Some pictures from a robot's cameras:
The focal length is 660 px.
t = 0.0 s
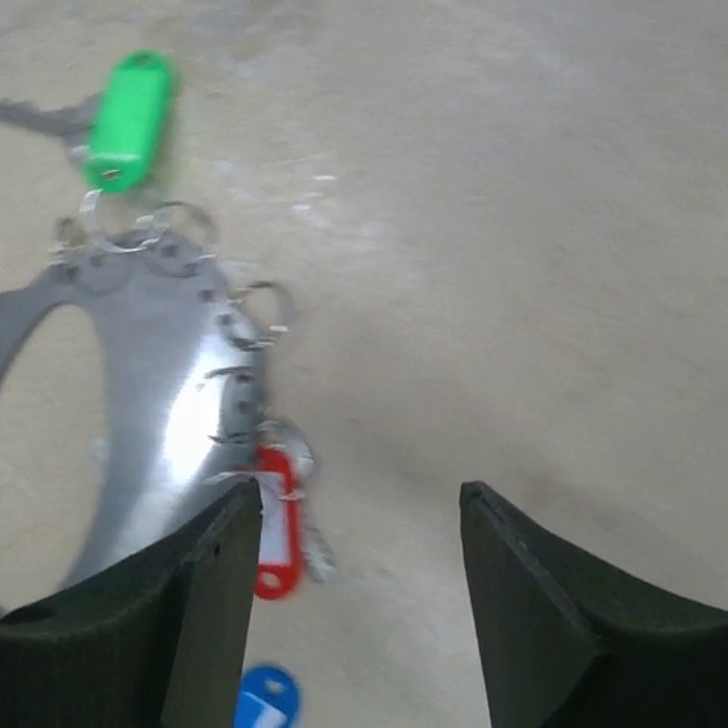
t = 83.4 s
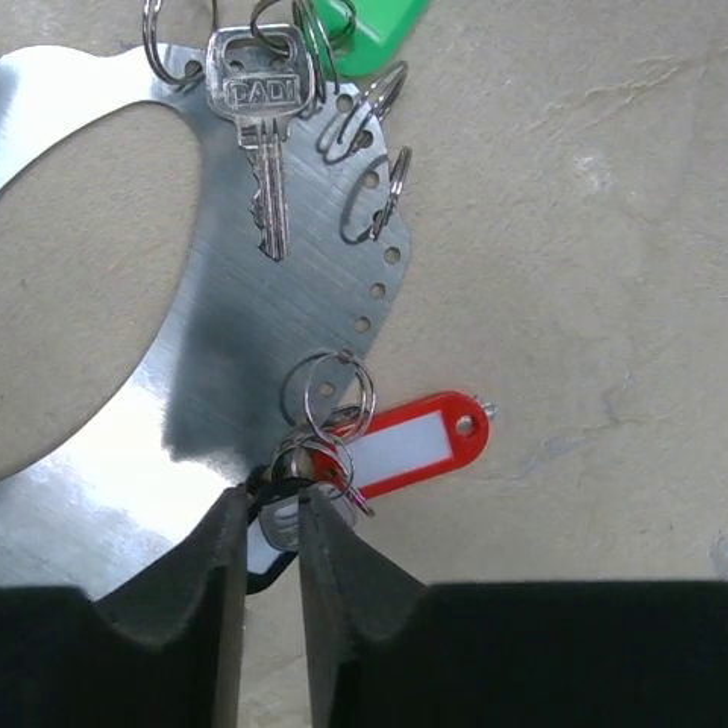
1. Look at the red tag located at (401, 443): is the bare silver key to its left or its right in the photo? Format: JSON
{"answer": "left"}
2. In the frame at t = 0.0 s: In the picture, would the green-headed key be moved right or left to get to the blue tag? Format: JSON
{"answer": "right"}
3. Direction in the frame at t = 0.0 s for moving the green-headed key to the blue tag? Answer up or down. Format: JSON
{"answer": "down"}
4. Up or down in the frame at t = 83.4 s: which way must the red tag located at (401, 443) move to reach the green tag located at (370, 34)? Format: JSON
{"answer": "up"}
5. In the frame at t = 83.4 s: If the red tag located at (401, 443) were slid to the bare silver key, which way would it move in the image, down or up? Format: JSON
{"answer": "up"}
